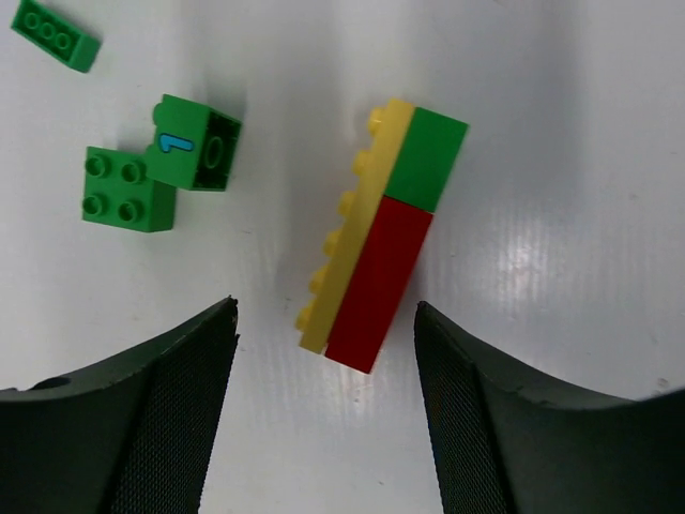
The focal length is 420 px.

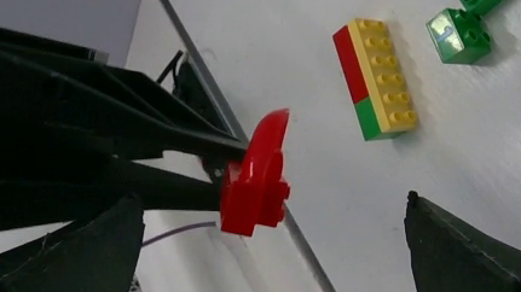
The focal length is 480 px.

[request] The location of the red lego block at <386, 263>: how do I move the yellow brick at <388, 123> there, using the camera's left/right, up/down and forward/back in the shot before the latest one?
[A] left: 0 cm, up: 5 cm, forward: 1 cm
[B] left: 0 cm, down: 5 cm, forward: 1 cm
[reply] B
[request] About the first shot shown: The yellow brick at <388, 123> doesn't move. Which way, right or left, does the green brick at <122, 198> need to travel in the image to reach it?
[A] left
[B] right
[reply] B
